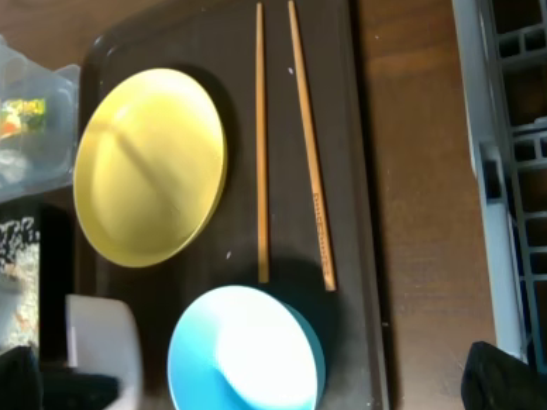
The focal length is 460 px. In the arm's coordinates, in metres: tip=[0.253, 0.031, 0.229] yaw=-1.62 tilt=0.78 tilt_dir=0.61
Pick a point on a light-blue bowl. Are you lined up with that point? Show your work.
Light-blue bowl: at (244, 351)
Going straight down, the gripper lands at: (435, 322)
Gap right in the image ≈ -0.142 m
Gap up in the image ≈ -0.028 m
Image right, in the arm's axes = (cos(yaw), sin(yaw)) = (cos(-1.62), sin(-1.62)) = (-0.049, -0.999)
Image up, in the arm's axes = (-sin(yaw), cos(yaw)) = (0.999, -0.049)
Move = gap right × image right + gap up × image up = -0.142 × (-0.049, -0.999) + (-0.028) × (0.999, -0.049) = (-0.021, 0.143) m
New position = tip + move = (0.253, 0.031) + (-0.021, 0.143) = (0.232, 0.174) m
Length of the move = √((-0.021)² + 0.143²) = 0.145 m
Lined up (within 0.02 m)? 0.145 ≥ 0.02, so no
